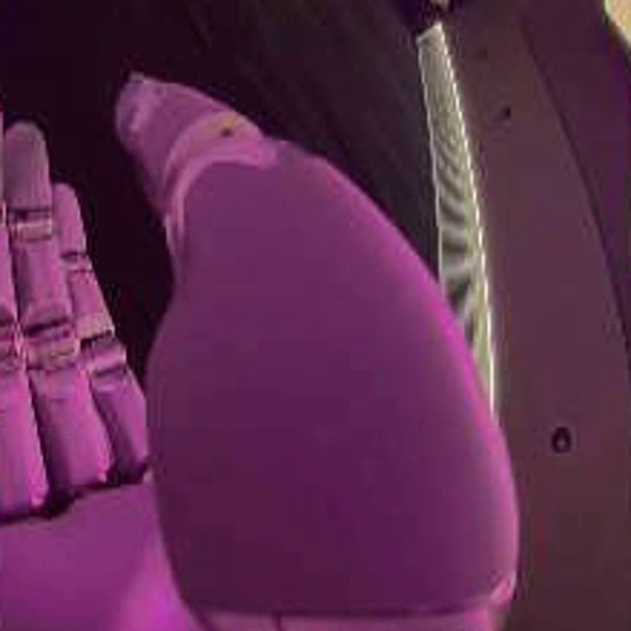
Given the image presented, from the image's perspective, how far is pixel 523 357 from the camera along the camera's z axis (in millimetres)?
1486

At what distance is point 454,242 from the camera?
1.819 metres

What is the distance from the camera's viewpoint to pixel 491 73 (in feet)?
6.429

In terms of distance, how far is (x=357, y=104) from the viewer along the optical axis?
1432 millimetres

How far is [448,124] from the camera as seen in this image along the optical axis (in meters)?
2.043

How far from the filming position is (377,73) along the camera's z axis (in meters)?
1.673

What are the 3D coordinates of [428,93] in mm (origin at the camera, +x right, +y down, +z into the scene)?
(728, -1009, 2187)

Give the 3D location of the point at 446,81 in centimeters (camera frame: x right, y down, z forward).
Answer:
(83.1, -104.5, 214.0)

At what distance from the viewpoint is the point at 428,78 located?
2222 millimetres

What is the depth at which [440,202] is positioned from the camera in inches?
75.94

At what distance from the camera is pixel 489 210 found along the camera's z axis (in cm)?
177.3
